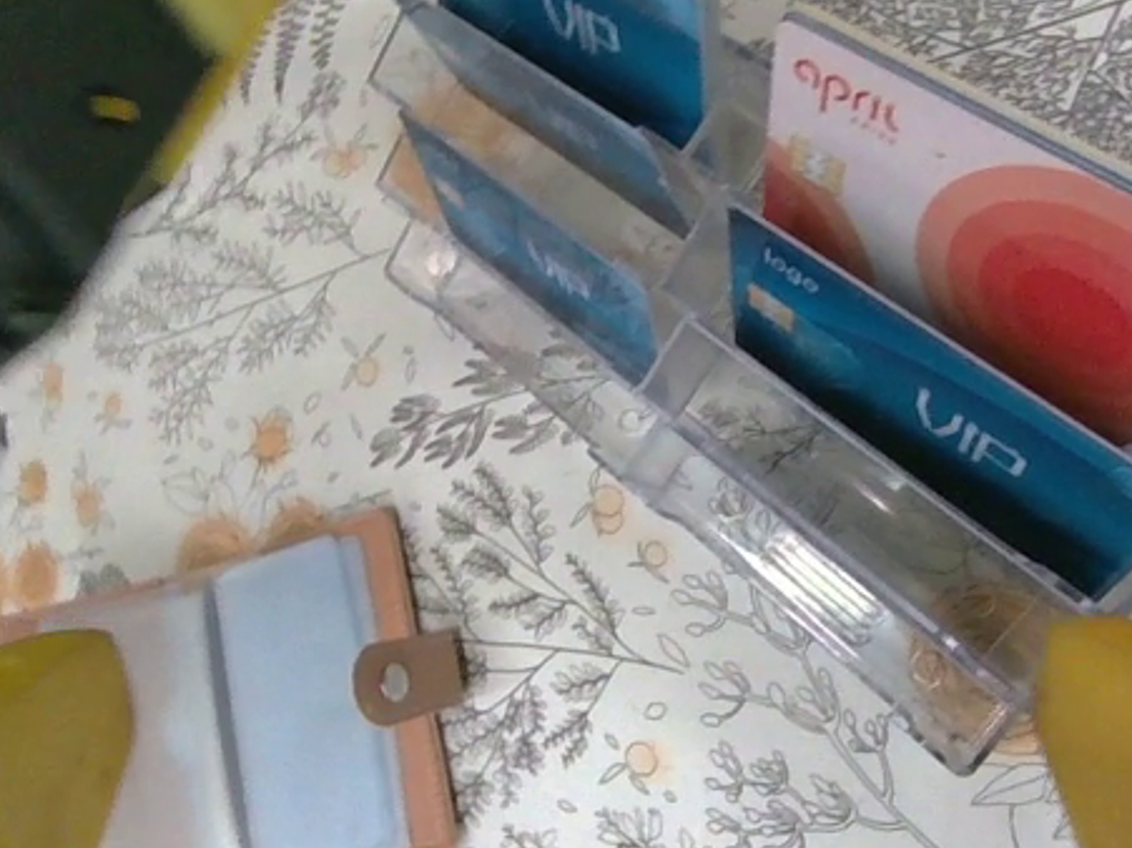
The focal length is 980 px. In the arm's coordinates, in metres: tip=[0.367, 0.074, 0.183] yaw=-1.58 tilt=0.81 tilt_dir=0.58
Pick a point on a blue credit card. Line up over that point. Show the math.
Blue credit card: at (1035, 477)
Where the gripper would land: (927, 569)
Error right in the image ~ 0.033 m
Error up in the image ~ 0.019 m
Image right, in the arm's axes = (cos(yaw), sin(yaw)) = (cos(-1.58), sin(-1.58)) = (-0.009, -1.000)
Image up, in the arm's axes = (-sin(yaw), cos(yaw)) = (1.000, -0.009)
Move = error right * image right + error up * image up = 0.033 * (-0.009, -1.000) + 0.019 * (1.000, -0.009) = (0.019, -0.033) m
New position = tip + move = (0.367, 0.074) + (0.019, -0.033) = (0.386, 0.041) m
Length of the move = sqrt(0.019**2 + (-0.033)**2) = 0.038 m
Already lined up (within 0.02 m)? 0.038 >= 0.02, so no
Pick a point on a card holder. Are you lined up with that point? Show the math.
Card holder: at (902, 588)
Where the gripper would land: (927, 569)
Error right in the image ~ -0.007 m
Error up in the image ~ -0.005 m
Image right, in the arm's axes = (cos(yaw), sin(yaw)) = (cos(-1.58), sin(-1.58)) = (-0.009, -1.000)
Image up, in the arm's axes = (-sin(yaw), cos(yaw)) = (1.000, -0.009)
Move = error right * image right + error up * image up = -0.007 * (-0.009, -1.000) + (-0.005) * (1.000, -0.009) = (-0.005, 0.007) m
New position = tip + move = (0.367, 0.074) + (-0.005, 0.007) = (0.362, 0.081) m
Length of the move = sqrt((-0.005)**2 + 0.007**2) = 0.009 m
Lined up (within 0.02 m)? 0.009 < 0.02, so yes
